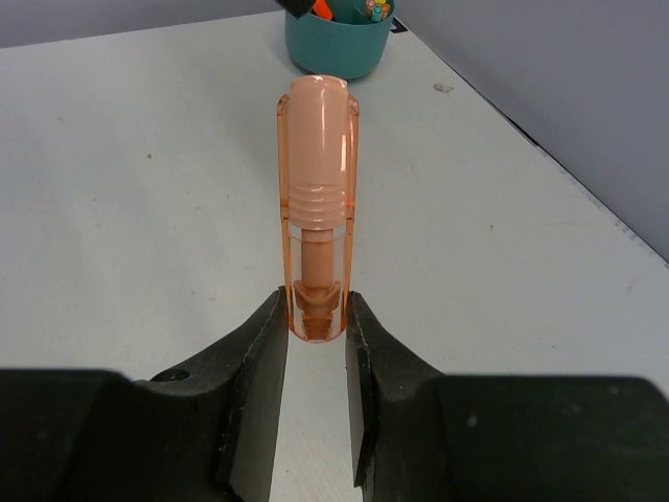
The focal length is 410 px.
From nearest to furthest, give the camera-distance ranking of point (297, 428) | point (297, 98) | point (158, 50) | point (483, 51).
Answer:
point (297, 98), point (297, 428), point (158, 50), point (483, 51)

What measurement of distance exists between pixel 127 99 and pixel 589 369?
2.008 feet

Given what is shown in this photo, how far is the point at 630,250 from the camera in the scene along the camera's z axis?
50.7 cm

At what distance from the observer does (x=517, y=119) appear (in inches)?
25.16

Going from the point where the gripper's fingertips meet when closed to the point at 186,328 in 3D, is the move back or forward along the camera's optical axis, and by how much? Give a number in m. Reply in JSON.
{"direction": "forward", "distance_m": 0.216}

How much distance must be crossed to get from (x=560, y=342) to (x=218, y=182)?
404 mm

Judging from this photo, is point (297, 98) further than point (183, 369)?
Yes

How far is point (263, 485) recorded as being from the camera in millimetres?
96

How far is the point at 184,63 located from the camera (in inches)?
22.27

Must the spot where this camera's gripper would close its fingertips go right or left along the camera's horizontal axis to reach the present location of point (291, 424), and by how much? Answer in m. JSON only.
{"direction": "left", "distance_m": 0.030}

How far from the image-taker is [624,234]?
0.520 meters

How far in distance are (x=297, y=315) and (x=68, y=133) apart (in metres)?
0.467

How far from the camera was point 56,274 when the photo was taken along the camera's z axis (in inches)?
14.68

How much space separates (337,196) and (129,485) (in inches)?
4.07

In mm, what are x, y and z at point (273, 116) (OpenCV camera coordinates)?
(-80, -184, 535)

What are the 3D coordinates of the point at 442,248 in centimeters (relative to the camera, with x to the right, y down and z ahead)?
(12.1, -1.0, 46.1)

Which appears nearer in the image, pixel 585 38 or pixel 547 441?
pixel 547 441

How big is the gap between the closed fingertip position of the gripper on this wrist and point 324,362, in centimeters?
23.3

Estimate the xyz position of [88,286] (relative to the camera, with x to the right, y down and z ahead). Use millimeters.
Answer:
(-226, 26, 372)

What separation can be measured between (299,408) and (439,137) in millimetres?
407

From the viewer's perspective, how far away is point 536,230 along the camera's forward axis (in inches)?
19.67

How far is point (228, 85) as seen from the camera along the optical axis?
55.5 centimetres

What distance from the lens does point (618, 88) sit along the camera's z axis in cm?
49.8

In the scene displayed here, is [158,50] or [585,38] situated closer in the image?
[585,38]

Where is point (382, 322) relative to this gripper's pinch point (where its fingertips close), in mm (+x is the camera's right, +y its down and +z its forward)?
(52, 47, 250)

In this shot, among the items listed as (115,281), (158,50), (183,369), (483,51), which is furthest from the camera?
(483,51)

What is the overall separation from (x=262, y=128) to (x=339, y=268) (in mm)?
428
